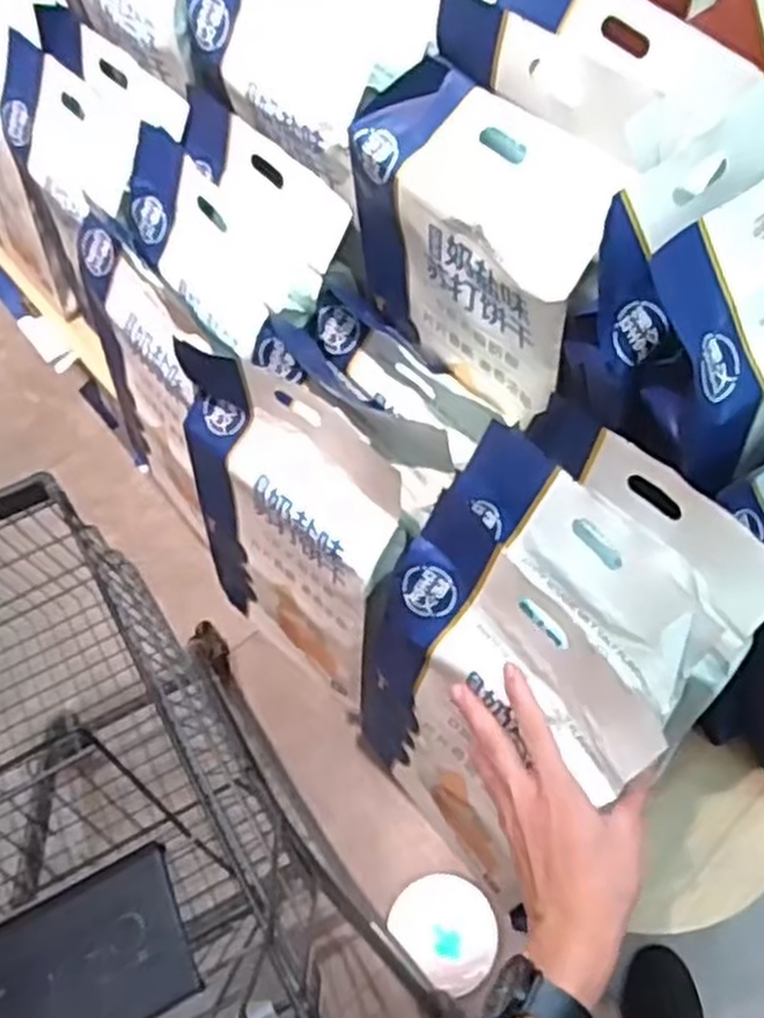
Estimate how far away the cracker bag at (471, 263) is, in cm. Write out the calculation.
Opposite edges: (348, 129), (590, 264)
True size ~ 20.2 cm
Size in the image = sqrt((590 - 348)**2 + (264 - 129)**2) = 277 px
Focal length ~ 870 px
Depth = focal length * true size / size in the image = 870 * 20.2 / 277 = 63.4 cm
